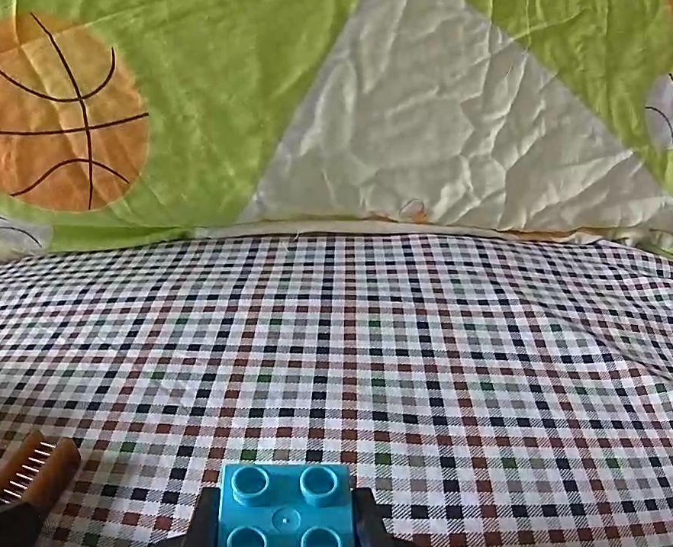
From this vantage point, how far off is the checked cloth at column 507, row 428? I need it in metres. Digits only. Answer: 0.192
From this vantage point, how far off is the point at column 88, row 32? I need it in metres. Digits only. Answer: 0.250
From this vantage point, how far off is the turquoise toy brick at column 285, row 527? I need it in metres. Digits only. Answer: 0.090
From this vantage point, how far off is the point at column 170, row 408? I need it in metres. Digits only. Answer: 0.200
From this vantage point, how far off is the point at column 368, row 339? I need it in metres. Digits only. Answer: 0.249
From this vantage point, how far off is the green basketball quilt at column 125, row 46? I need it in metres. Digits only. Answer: 0.261
